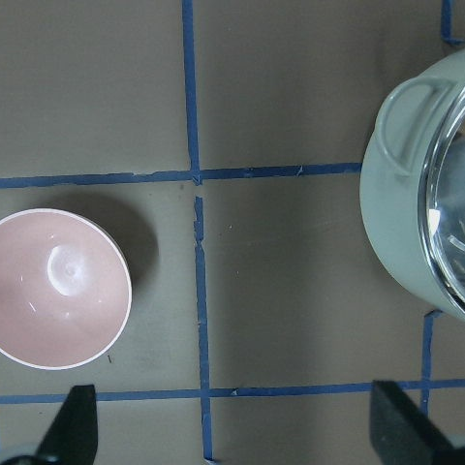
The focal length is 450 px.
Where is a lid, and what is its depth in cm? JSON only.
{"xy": [462, 181], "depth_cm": 40.1}
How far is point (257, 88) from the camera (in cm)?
43.2
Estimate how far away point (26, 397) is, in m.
0.493
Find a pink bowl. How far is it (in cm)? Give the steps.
Location: (49, 291)
Edges: (48, 209), (48, 368)
Size in pixels = 368 - 209 = 159 px
Real size: about 14.6 cm
Distance = focal length * real size / size in pixels = 450 * 14.6 / 159 = 41.3 cm
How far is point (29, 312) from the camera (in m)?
0.450
